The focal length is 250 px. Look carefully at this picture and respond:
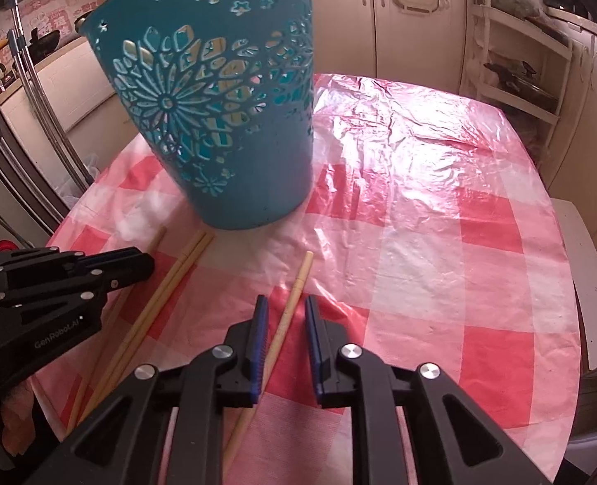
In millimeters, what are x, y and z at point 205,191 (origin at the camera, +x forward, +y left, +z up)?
(140, 54, 30)

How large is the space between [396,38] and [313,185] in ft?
3.204

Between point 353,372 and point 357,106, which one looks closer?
point 353,372

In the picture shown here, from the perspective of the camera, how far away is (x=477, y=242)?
0.138 meters

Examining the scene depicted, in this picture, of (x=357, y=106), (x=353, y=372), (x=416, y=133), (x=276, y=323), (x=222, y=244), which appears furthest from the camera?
(x=357, y=106)

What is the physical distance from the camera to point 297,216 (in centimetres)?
17.0

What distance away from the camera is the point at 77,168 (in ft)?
1.475

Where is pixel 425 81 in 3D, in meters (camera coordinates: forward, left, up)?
(0.796, -0.529, 0.657)

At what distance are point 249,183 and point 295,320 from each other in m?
0.078

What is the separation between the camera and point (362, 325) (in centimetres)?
12.0

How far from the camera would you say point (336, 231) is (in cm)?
15.8

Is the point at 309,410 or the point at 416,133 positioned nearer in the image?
the point at 309,410

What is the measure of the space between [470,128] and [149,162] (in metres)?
0.367

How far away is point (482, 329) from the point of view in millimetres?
105

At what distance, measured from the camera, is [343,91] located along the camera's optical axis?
286mm

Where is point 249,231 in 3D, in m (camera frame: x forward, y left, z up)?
(0.167, 0.032, 0.007)

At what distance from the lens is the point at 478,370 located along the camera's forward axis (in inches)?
3.65

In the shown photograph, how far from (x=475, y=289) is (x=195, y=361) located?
14.6 cm

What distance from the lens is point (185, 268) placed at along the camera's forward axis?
151mm

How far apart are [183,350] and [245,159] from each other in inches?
4.25

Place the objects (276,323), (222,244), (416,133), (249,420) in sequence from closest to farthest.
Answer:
(249,420), (276,323), (222,244), (416,133)

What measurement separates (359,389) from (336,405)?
11mm

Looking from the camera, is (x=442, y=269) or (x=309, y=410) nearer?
(x=309, y=410)
